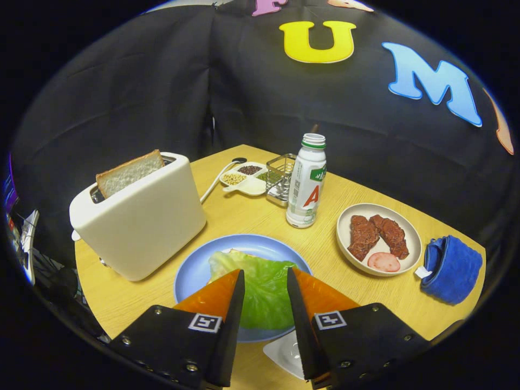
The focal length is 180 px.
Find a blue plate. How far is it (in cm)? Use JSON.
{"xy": [264, 247], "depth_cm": 29.9}
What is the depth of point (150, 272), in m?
0.230
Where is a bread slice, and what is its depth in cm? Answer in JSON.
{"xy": [131, 171], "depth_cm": 19.5}
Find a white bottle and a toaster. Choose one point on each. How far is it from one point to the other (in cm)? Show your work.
White bottle: at (309, 164), depth ≈ 27.8 cm
Toaster: at (136, 225), depth ≈ 19.4 cm
Offset across the image ≈ 27.0 cm
Depth offset = 27.8 − 19.4 = 8.4 cm
Distance = √(offset across the image² + depth offset²) = √(27.0² + 8.4²) = 28.3 cm
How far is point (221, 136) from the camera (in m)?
0.932
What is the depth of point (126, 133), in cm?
58.6
